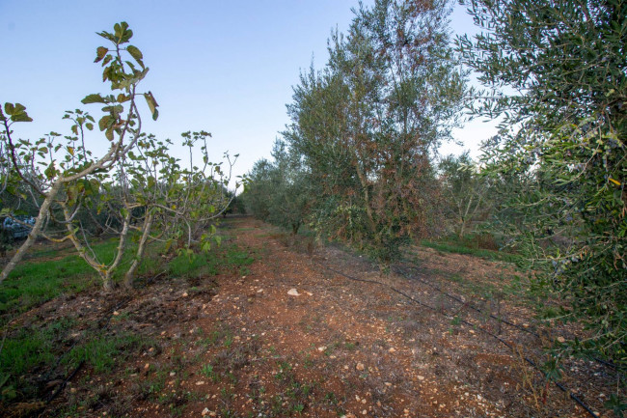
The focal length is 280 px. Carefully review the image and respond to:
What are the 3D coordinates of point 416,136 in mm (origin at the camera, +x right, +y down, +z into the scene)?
(2257, -1589, 6098)

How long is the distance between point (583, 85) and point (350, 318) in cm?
448

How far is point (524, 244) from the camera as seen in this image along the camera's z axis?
2.67m

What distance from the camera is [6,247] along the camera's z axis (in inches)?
440

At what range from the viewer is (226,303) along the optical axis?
18.7 feet

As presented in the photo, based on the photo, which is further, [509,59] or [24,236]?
[24,236]

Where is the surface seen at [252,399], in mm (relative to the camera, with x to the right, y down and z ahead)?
(-701, 2174, 3176)

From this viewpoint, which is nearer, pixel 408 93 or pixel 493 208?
pixel 493 208

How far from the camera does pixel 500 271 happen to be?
30.2ft

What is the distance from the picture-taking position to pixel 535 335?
454 centimetres

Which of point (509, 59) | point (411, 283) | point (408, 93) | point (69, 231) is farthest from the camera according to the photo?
point (411, 283)

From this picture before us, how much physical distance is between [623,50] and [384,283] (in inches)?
231

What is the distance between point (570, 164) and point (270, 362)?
3.94 meters

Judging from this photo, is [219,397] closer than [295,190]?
Yes

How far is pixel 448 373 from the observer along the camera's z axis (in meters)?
3.64

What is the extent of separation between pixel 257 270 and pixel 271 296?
7.20ft

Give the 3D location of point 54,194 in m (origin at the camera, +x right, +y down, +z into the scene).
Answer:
(-2.34, -0.13, 2.51)

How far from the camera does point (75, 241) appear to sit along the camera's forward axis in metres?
5.05

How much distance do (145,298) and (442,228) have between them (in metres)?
6.68

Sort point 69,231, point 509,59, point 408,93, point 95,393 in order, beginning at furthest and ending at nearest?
point 408,93 → point 69,231 → point 95,393 → point 509,59

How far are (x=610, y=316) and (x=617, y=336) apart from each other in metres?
0.14

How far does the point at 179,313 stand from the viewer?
5281 mm

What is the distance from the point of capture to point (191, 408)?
9.96ft
